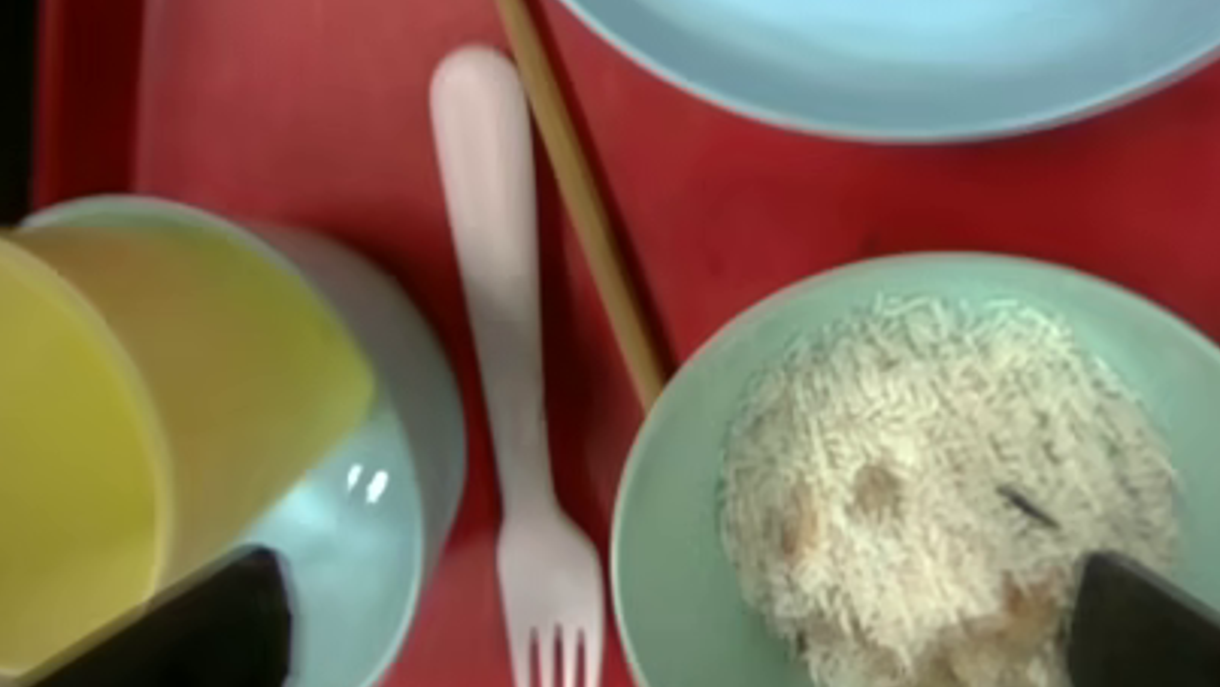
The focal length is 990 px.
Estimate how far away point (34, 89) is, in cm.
24.1
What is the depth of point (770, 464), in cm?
20.2
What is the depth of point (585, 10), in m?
0.194
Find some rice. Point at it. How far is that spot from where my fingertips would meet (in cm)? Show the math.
Where the fingertips would meet: pixel (675, 597), depth ≈ 9.5 cm
Rice: pixel (946, 455), depth ≈ 19.4 cm
Ahead = object depth - fingertip depth = 19.4 - 9.5 = 9.9 cm
Right of the fingertips ≈ 5.3 cm
Down from the fingertips ≈ 0.9 cm
Distance = √(ahead² + right² + down²) = √(9.9² + 5.3² + 0.9²) = 11.3 cm
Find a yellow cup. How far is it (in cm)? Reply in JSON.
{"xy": [25, 349], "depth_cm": 16.6}
